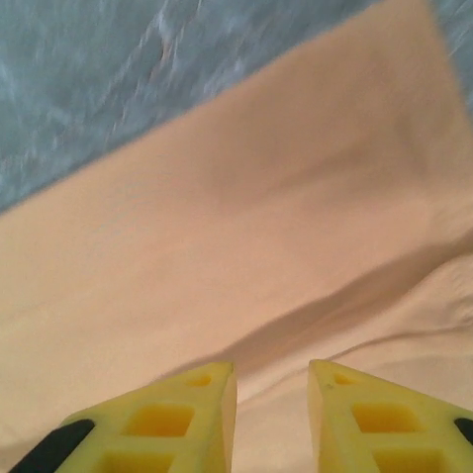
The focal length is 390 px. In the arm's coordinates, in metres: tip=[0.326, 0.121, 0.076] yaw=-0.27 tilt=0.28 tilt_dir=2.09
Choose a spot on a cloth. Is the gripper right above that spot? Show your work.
Cloth: pixel (319, 215)
Where the gripper would land: (304, 282)
Error right in the picture ≈ 0.005 m
Error up in the picture ≈ 0.027 m
Picture right, in the arm's axes = (cos(yaw), sin(yaw)) = (cos(-0.27), sin(-0.27)) = (0.964, -0.267)
Picture up, in the arm's axes = (-sin(yaw), cos(yaw)) = (0.267, 0.964)
Move = error right * picture right + error up * picture up = 0.005 * (0.964, -0.267) + 0.027 * (0.267, 0.964) = (0.012, 0.025) m
Goal = tip + move = (0.326, 0.121) + (0.012, 0.025) = (0.338, 0.146) m
Distance to move = sqrt(0.012^2 + 0.025^2) = 0.028 m
Lined up (within 0.02 m)? 0.028 >= 0.02, so no
